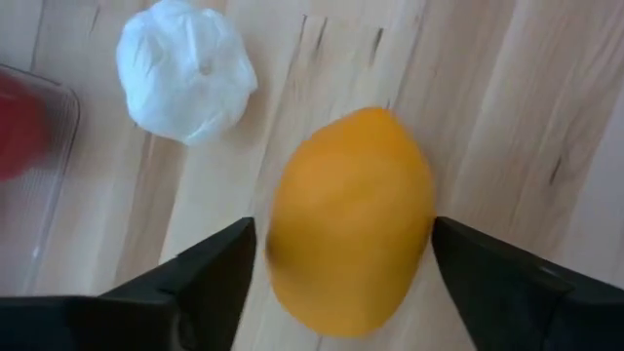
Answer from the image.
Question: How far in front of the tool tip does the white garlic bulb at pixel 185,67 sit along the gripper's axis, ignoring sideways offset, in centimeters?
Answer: The white garlic bulb at pixel 185,67: 3.0 cm.

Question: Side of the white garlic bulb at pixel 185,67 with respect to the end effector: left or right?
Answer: Left, no doubt.

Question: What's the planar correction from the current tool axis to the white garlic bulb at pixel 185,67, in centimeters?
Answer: You'd move 6.0 cm left and 5.4 cm up.

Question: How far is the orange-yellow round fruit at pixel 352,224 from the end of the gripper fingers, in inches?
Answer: approx 0.7 in

